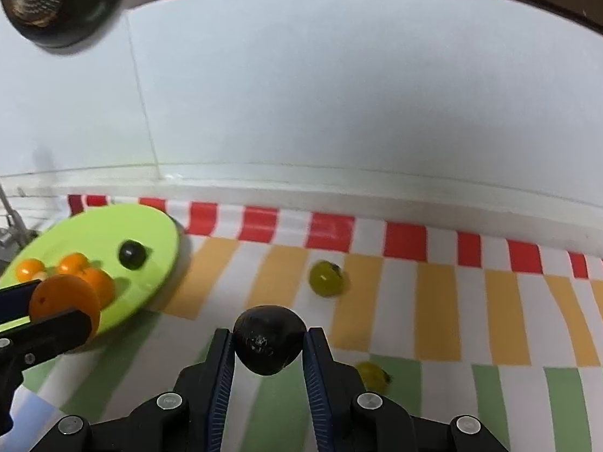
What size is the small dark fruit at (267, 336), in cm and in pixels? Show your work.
Real size: about 2.7 cm
Edge pixels: (242, 362), (292, 312)
Size in pixels = sqrt((292 - 242)^2 + (362 - 312)^2) = 71 px
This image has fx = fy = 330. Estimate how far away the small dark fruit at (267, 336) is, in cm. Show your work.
Depth = focal length * real size / size in pixels = 330 * 2.7 / 71 = 12.5 cm
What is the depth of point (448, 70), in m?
0.224
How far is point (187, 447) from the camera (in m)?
0.062
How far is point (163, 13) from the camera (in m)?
0.251
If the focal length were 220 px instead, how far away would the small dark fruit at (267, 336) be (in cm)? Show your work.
Depth = focal length * real size / size in pixels = 220 * 2.7 / 71 = 8.4 cm
